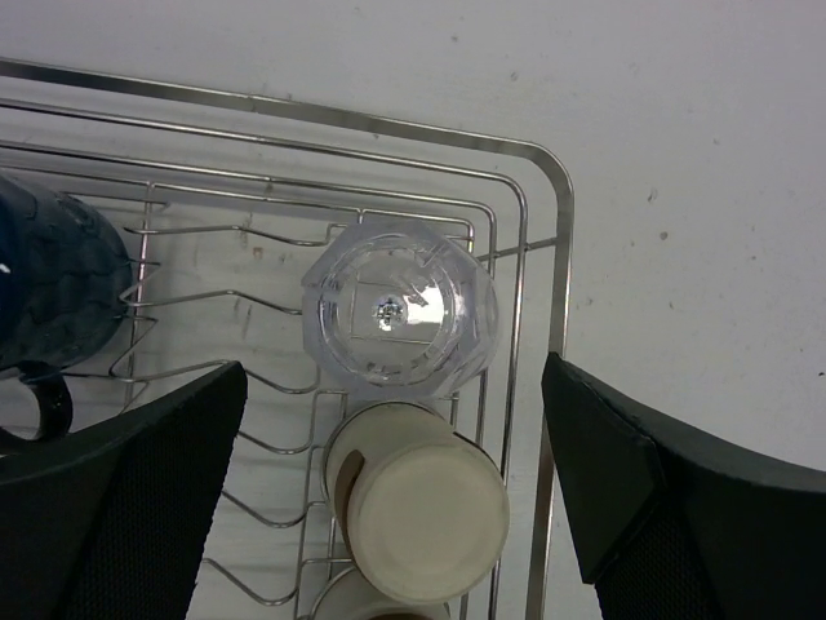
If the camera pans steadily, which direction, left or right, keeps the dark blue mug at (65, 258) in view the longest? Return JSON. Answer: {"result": "left"}
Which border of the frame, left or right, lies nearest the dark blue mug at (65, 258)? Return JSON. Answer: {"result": "left"}
